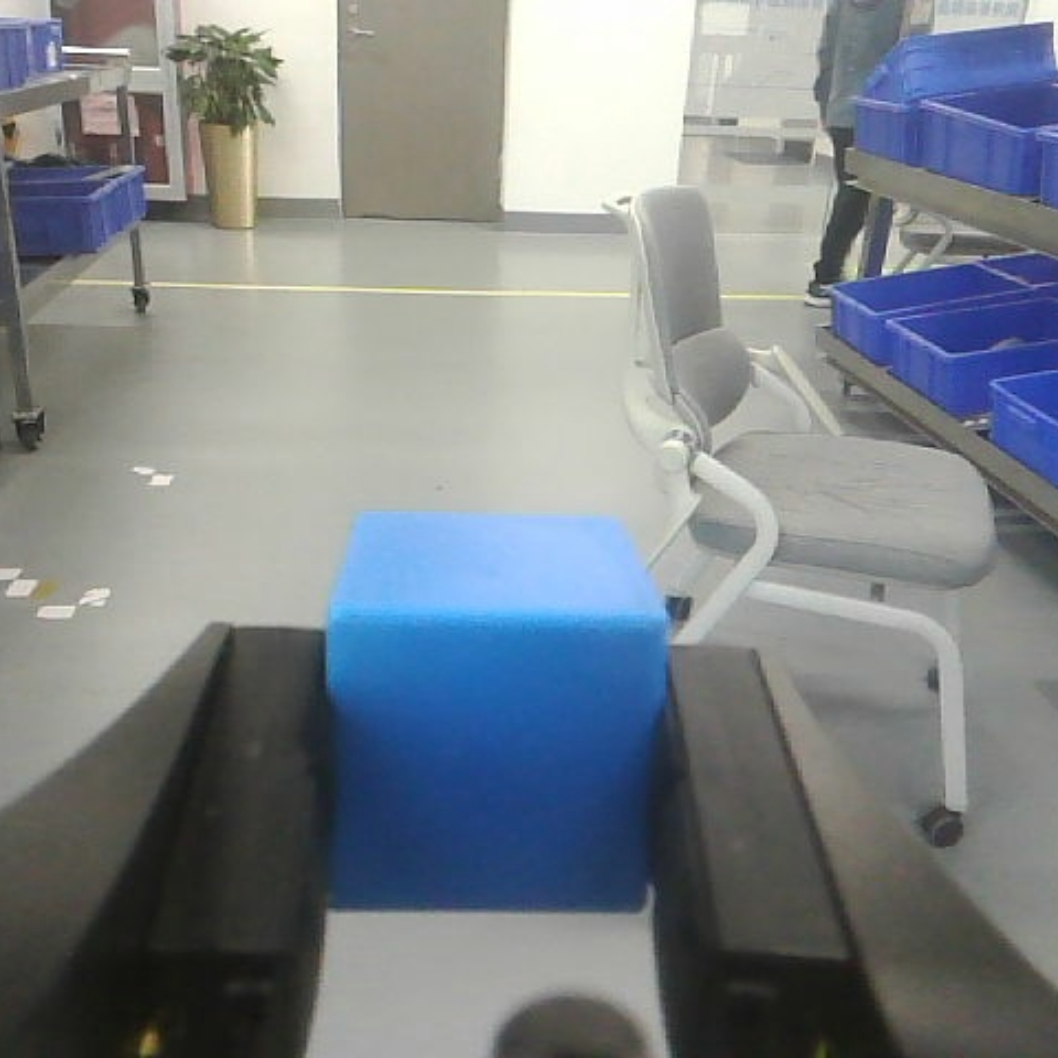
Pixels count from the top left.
Query: Would the blue block at pixel [499, 640] go between two walls 1.7 centimetres apart?
Result: No.
Query: How far off is the blue bin at pixel [1056, 428] from whoever took this picture (cm)?
Result: Approx. 212.9 centimetres.
Query: Report the depth value at the blue block at pixel [499, 640]. I need it in cm.
Result: Approx. 9.8 centimetres.
